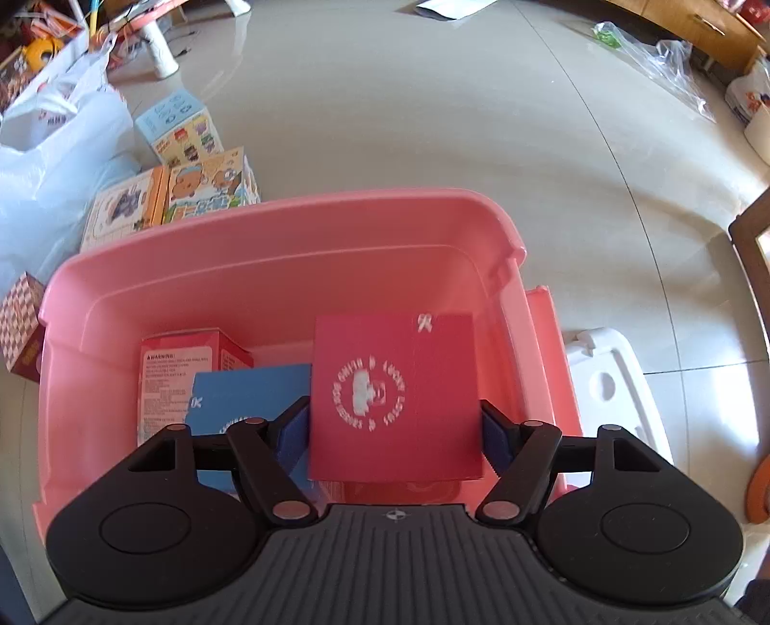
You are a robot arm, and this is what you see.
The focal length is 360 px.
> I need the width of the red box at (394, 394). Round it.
about 6 cm
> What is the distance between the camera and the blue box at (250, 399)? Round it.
about 17 cm
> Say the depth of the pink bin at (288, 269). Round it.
about 20 cm
